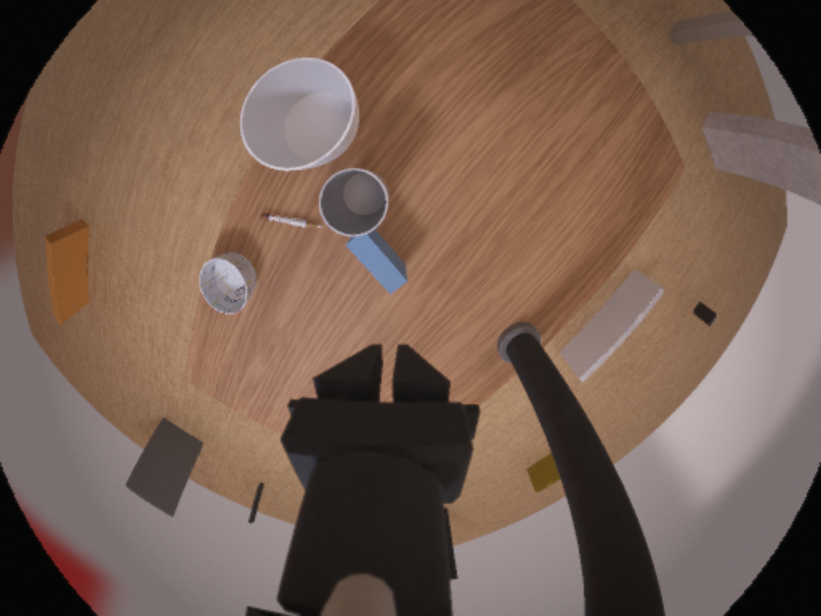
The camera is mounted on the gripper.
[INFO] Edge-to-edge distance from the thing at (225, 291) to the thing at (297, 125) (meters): 0.175
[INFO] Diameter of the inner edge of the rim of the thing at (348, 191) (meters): 0.068
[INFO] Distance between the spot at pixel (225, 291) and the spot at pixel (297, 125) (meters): 0.309
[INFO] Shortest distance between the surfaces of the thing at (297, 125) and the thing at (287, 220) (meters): 0.086
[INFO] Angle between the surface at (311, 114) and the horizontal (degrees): 0
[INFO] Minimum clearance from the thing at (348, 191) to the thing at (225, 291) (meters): 0.186
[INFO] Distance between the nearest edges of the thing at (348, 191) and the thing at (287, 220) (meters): 0.048
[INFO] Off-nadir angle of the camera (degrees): 29
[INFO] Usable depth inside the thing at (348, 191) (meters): 0.121
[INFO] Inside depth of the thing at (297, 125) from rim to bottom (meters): 0.106
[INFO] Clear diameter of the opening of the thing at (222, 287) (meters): 0.096
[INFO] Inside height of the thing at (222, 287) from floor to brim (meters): 0.041
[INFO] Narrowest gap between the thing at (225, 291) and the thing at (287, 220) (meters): 0.075
